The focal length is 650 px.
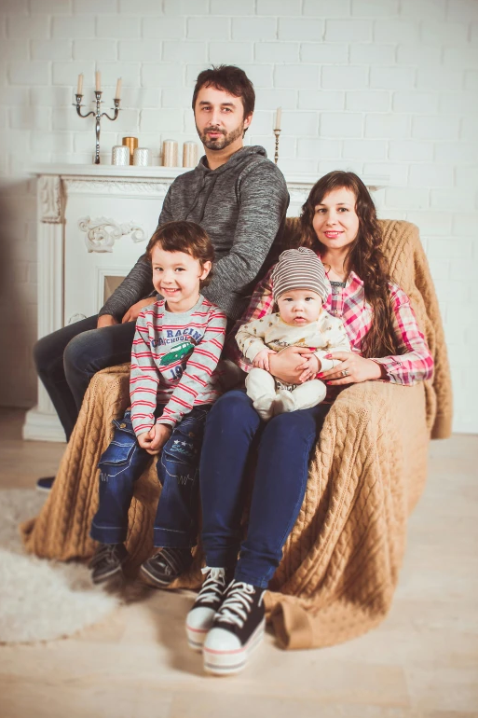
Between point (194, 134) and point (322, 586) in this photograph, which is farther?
point (194, 134)

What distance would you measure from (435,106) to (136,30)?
136 cm

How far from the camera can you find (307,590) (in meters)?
1.46

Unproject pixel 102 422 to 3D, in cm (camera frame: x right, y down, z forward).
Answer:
(-34, 16, 164)

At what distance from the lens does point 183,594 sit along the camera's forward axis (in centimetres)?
156

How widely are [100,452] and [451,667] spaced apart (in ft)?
3.03

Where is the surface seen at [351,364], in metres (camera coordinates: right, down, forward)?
(0.28, 0.01, 1.61)

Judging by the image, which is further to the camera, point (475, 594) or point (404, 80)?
point (404, 80)

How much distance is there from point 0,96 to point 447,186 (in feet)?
6.79

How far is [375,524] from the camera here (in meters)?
1.40

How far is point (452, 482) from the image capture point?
242 centimetres

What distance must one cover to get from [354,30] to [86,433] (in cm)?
219

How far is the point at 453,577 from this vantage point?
5.57 ft

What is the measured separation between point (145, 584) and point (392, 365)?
2.67 feet

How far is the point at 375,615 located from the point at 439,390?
3.05 feet

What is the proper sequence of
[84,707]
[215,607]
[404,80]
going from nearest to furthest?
[84,707] < [215,607] < [404,80]

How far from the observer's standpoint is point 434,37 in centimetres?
282

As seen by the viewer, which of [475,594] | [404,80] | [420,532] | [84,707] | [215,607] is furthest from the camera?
[404,80]

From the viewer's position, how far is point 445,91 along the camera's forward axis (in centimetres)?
285

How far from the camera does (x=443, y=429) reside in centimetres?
222

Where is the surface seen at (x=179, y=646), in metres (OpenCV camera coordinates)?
(-0.12, 0.59, 1.34)

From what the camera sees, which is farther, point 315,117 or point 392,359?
point 315,117

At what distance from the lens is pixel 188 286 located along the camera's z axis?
1636 millimetres
